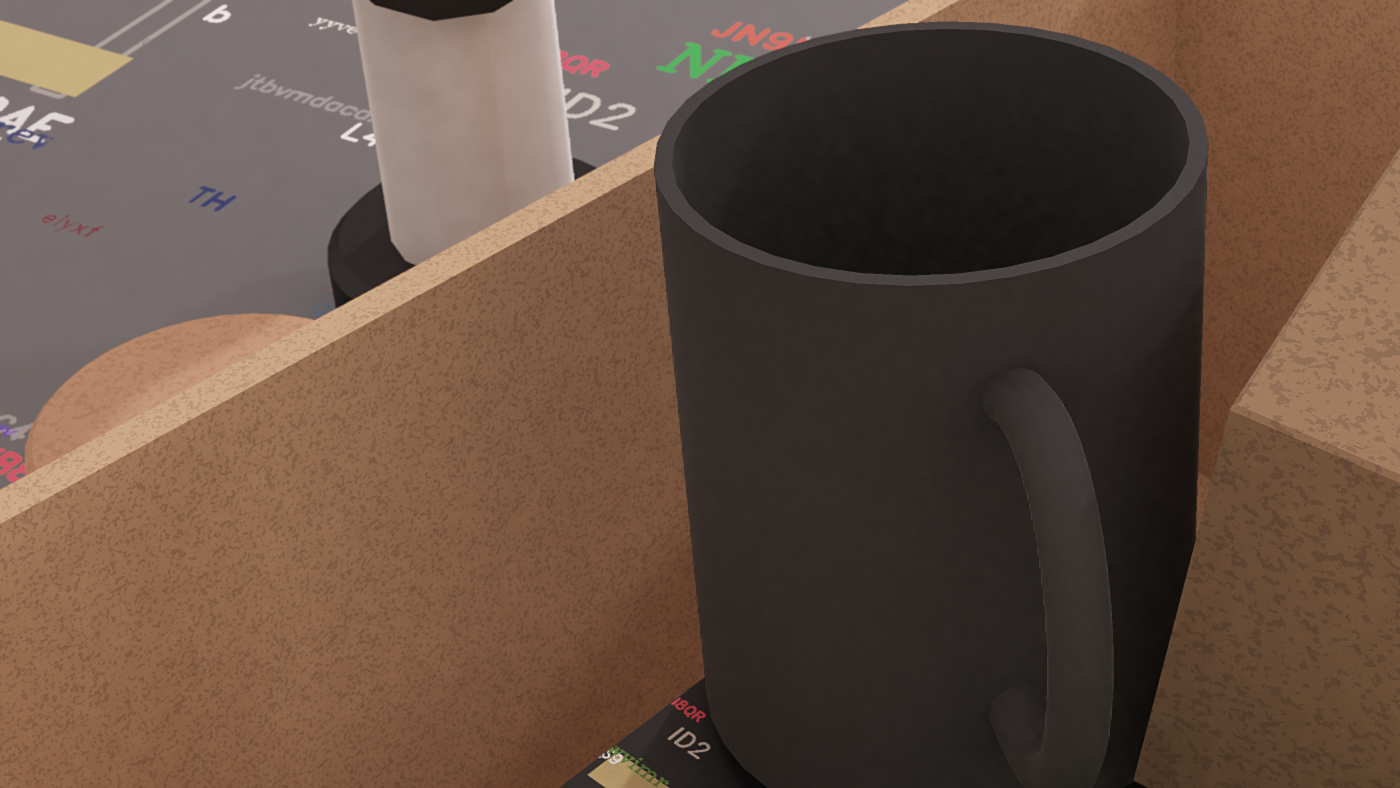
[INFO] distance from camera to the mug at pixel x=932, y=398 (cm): 41
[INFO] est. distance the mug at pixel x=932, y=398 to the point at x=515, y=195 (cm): 33
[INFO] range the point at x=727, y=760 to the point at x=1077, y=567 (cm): 12
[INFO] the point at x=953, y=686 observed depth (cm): 44
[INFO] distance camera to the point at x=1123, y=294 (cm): 41
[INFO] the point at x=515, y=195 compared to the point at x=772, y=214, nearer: point at x=772, y=214
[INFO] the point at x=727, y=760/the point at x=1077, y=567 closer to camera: point at x=1077, y=567
